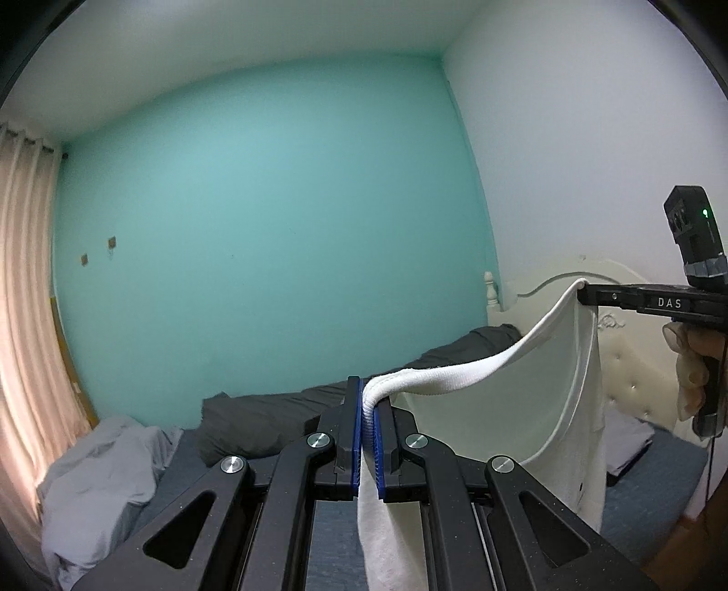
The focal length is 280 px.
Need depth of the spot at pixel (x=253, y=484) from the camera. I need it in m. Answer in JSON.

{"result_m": 0.063}

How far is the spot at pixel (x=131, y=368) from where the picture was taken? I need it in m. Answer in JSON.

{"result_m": 1.177}

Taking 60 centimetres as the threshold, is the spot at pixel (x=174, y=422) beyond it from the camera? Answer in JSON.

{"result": true}

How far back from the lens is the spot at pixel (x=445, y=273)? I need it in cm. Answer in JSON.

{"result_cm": 152.1}

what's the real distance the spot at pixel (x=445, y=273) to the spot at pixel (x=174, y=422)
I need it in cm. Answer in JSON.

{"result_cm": 178.6}

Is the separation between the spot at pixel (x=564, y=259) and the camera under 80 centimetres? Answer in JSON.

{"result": false}

